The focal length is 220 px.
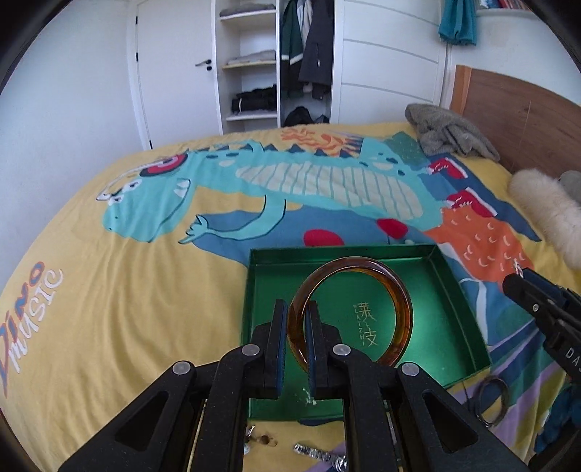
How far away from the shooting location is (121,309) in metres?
0.257

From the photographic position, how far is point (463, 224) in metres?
0.377

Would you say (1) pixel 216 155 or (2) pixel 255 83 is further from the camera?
(2) pixel 255 83

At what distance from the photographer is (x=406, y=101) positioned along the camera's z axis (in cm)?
106.2

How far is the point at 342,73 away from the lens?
3.260 ft

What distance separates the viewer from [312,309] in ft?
0.360

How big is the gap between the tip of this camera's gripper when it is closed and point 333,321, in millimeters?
154

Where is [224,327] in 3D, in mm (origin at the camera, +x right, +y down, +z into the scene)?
(-87, 99, 255)

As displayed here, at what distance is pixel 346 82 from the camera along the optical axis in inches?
40.59

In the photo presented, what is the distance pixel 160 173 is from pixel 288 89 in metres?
1.041

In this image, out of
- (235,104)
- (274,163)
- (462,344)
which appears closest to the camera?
(462,344)

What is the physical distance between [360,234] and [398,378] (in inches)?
12.81

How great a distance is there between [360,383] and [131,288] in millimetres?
364

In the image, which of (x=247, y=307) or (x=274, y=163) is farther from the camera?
(x=274, y=163)

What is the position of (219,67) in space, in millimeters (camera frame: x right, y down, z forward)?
(-471, -1119, 993)

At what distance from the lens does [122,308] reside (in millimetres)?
258

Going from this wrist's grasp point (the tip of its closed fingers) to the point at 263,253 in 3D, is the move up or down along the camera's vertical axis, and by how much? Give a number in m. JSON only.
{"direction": "up", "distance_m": 0.026}

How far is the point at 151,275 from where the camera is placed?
12.05 inches

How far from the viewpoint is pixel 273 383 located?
0.065 meters

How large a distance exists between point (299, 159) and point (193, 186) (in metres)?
0.300

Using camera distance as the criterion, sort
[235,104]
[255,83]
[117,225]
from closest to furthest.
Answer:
1. [117,225]
2. [235,104]
3. [255,83]

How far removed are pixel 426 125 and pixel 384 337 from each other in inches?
28.33

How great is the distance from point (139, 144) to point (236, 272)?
2400mm

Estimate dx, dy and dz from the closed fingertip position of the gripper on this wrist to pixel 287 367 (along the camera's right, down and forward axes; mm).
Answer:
(-9, 98, 93)

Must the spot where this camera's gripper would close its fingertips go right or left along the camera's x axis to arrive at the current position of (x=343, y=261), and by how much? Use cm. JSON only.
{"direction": "right", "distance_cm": 2.8}

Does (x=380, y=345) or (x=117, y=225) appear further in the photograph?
(x=117, y=225)

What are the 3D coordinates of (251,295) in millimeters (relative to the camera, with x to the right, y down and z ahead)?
(-57, 62, 278)
